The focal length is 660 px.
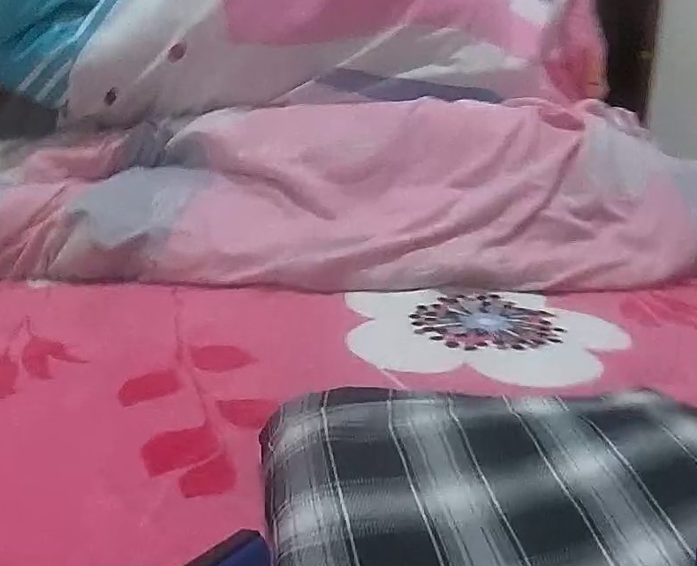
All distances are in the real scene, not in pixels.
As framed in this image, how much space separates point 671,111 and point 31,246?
216.6 cm

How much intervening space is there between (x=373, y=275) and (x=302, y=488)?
38.0 centimetres

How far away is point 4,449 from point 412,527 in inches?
10.74

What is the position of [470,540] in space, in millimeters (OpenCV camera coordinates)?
(48, 106, 252)

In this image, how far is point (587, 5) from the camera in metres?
0.949

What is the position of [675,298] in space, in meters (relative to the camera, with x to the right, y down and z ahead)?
(0.369, 0.011, 0.681)

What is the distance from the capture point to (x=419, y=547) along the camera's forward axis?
0.818 ft

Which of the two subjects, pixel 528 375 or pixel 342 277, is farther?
pixel 342 277

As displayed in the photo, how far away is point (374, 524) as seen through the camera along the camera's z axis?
26.1 centimetres

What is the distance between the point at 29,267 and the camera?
68.9 cm

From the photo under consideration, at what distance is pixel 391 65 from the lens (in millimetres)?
808

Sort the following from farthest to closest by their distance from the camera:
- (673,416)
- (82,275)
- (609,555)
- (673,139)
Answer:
(673,139) → (82,275) → (673,416) → (609,555)

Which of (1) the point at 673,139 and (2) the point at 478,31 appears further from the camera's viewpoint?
(1) the point at 673,139

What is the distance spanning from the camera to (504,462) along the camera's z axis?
29.6 centimetres

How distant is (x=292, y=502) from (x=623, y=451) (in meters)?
0.159

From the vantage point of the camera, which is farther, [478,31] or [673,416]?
[478,31]

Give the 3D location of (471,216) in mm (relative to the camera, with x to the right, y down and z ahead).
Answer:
(129, -72, 690)

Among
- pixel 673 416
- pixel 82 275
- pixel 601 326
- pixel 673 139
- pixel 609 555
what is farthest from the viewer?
pixel 673 139

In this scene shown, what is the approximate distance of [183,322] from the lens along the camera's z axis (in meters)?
0.574

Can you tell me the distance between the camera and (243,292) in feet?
2.090

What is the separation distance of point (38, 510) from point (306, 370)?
233 mm

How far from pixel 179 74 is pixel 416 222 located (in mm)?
363

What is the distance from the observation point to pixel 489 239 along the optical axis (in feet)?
2.239
